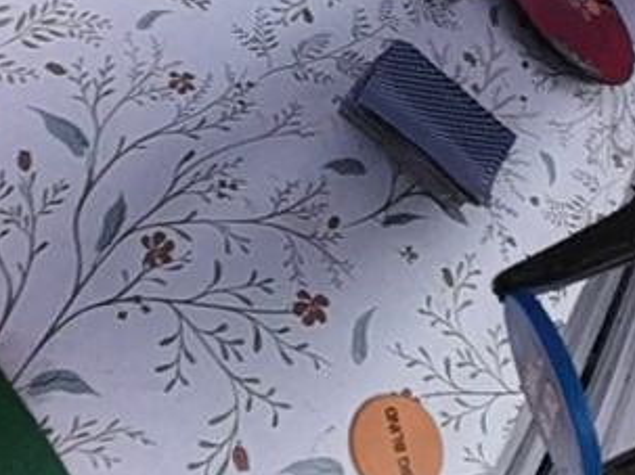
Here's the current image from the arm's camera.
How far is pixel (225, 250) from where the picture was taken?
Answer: 31 centimetres
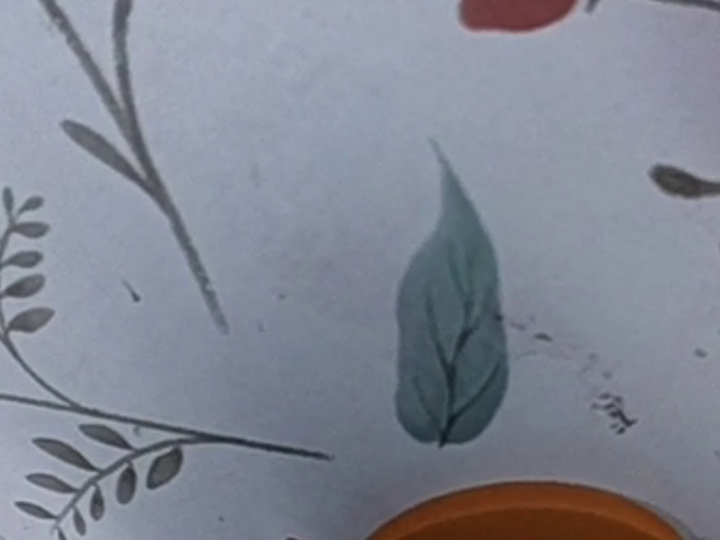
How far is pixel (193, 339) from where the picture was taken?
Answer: 8 centimetres
